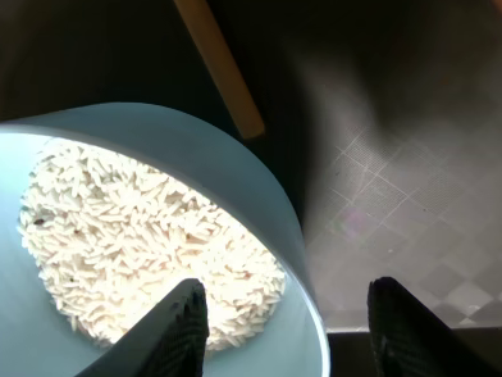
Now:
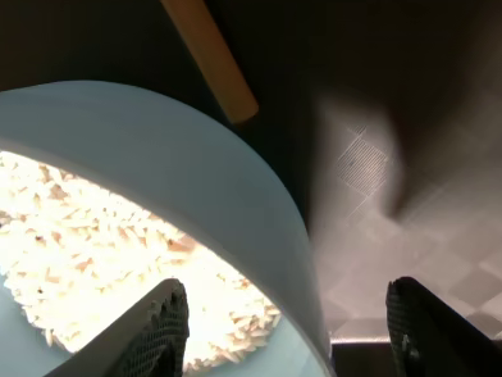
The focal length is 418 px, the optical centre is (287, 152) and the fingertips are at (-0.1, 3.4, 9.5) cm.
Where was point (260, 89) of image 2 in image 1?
[266, 112]
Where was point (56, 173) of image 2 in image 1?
[97, 177]
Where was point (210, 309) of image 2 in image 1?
[218, 297]
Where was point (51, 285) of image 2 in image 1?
[83, 273]
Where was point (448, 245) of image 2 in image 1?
[416, 243]
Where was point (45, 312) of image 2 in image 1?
[73, 299]
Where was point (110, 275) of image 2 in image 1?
[137, 263]
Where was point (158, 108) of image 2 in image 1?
[188, 124]
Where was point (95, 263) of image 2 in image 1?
[124, 253]
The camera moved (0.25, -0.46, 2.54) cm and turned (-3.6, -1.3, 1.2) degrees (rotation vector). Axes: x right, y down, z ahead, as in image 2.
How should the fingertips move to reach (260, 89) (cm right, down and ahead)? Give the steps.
In image 1: (266, 112)
Lens distortion: small
Corrected for the turn = (266, 112) rotated by (3.6, 1.3, -1.2) degrees = (274, 86)
Parallax in x = 274 - 260 = 14 px
Pixels from centre = 274 - 287 = -13 px
Depth = (focal length * move right - pixels from centre * move ahead) / parallax = (418 * 0.25 - (-13) * 2.54) / 14 = (104.5 - (-33.02)) / 14 = 137.52 / 14 = 9.8 cm
Right of the camera = (x - centre x) * depth / focal length = (260 - 287) * 9.8 / 418 = -0.6 cm
Down from the camera = (y - centre y) * depth / focal length = (89 - 152) * 9.8 / 418 = -1.5 cm
From the fingertips = (right, down, depth) - fingertips = (-0.6, -1.5, 9.8) - (-0.1, 3.4, 9.5) = (-0.5, -4.9, 0.3) cm
If I closed now, would that point be between the fingertips? no
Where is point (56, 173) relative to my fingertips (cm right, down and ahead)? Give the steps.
In image 1: (97, 177)
Lens distortion: small
Corrected for the turn = (97, 177) rotated by (3.6, 1.3, -1.2) degrees = (109, 154)
Parallax in x = 109 - 56 = 53 px
Pixels from centre = 109 - 287 = -178 px
Depth = (focal length * move right - pixels from centre * move ahead) / parallax = (418 * 0.25 - (-178) * 2.54) / 53 = (104.5 - (-452.12)) / 53 = 556.62 / 53 = 10.5 cm
Right of the camera = (x - centre x) * depth / focal length = (56 - 287) * 10.5 / 418 = -5.8 cm
Down from the camera = (y - centre y) * depth / focal length = (173 - 152) * 10.5 / 418 = 0.5 cm
From the fingertips = (right, down, depth) - fingertips = (-5.8, 0.5, 10.5) - (-0.1, 3.4, 9.5) = (-5.7, -2.9, 1.0) cm
If I closed now, would that point be between the fingertips? no
